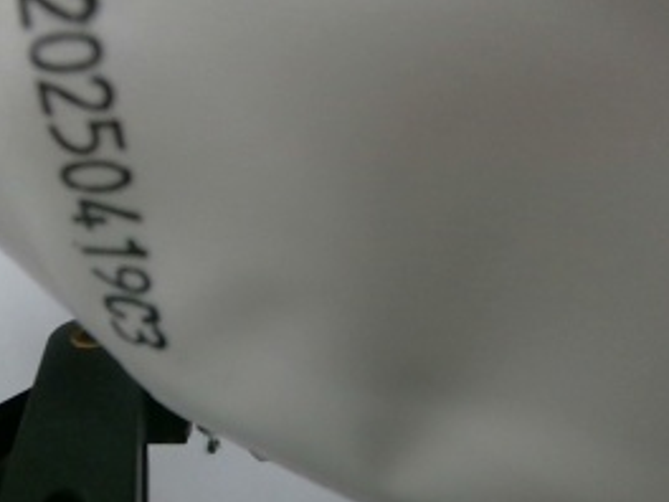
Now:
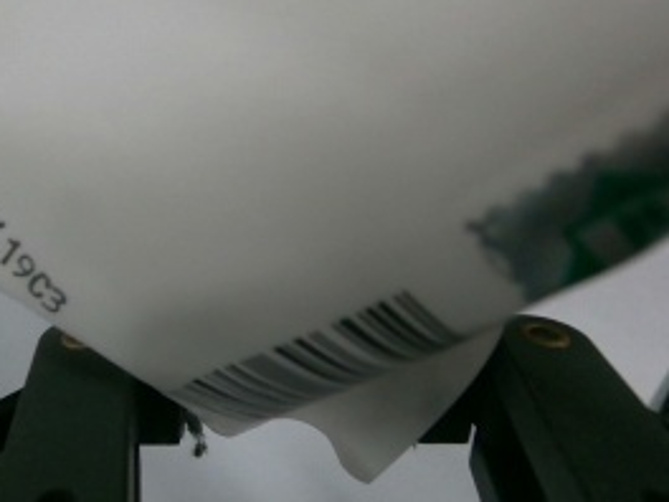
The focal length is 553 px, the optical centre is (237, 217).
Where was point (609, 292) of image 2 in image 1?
out of view
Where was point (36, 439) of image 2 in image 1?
on the gripper
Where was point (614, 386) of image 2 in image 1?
on the gripper
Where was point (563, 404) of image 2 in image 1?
out of view
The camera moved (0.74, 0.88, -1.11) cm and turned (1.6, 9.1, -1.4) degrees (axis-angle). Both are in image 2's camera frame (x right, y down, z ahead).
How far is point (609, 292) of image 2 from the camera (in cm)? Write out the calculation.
Same point in image 1: out of view, so can't triangulate
Depth by eye: about 17.5 cm
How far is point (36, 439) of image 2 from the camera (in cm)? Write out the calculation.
Same point in image 1: it moves with the camera, so can't triangulate
Depth by eye: about 5.8 cm
